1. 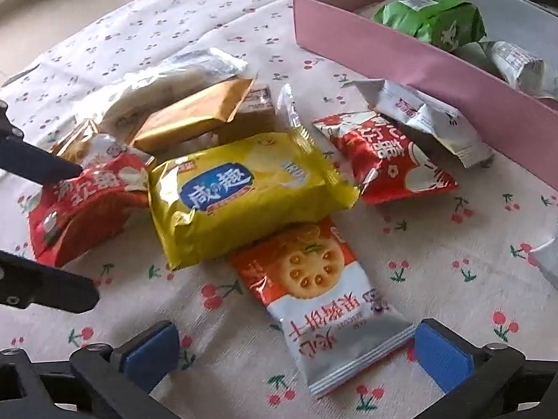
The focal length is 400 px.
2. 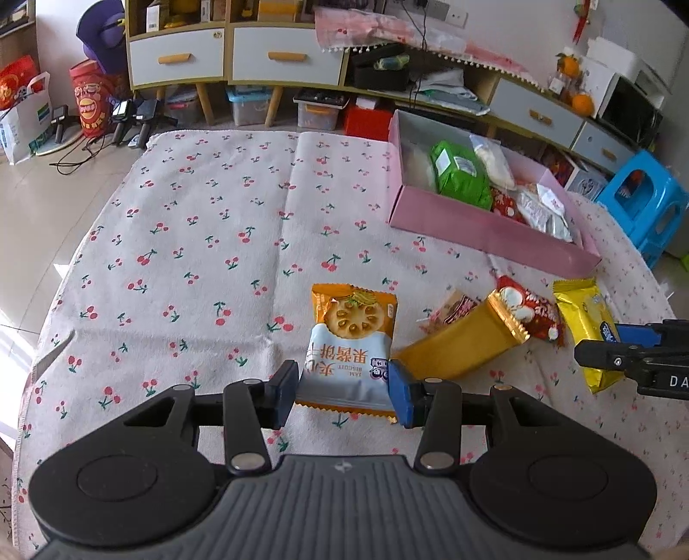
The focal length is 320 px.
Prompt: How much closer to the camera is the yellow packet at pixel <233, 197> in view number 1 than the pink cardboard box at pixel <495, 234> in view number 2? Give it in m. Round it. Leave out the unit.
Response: 0.11

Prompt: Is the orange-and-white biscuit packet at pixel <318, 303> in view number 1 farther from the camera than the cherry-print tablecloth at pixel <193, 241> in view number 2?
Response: Nope.

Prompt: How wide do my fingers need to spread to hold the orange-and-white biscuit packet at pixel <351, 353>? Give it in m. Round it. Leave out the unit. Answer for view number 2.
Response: 0.04

